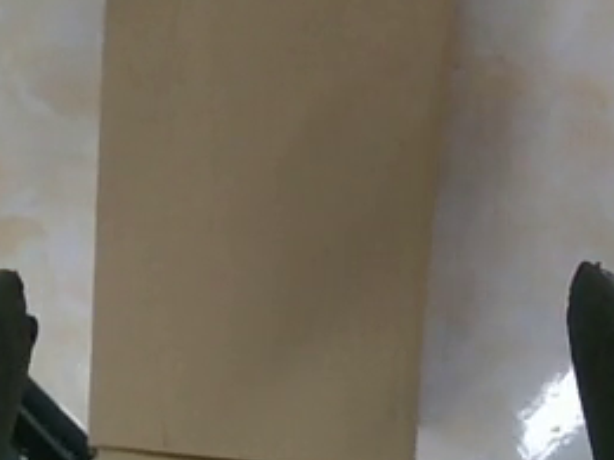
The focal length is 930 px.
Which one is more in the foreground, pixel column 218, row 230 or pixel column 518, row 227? Pixel column 218, row 230 is closer.
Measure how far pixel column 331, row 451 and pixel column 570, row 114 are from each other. Around 4.9 inches, point to point.
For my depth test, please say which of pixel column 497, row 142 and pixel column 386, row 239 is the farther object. Pixel column 497, row 142 is farther.
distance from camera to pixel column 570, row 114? 11.2 inches from the camera.
